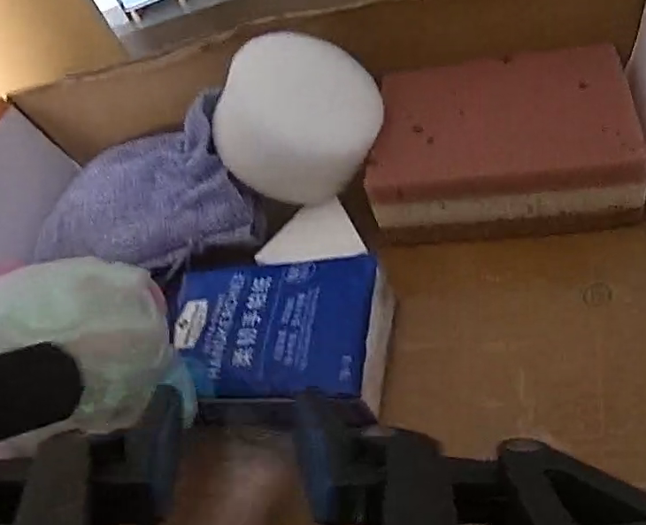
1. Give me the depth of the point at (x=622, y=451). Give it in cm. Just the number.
16.7
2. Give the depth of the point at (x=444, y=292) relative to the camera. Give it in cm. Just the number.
22.6
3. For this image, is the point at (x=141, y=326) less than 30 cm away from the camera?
Yes.
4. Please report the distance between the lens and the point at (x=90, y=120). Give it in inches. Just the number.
12.5
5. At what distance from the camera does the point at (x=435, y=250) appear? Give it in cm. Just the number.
23.9
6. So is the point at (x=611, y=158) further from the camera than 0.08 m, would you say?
Yes.
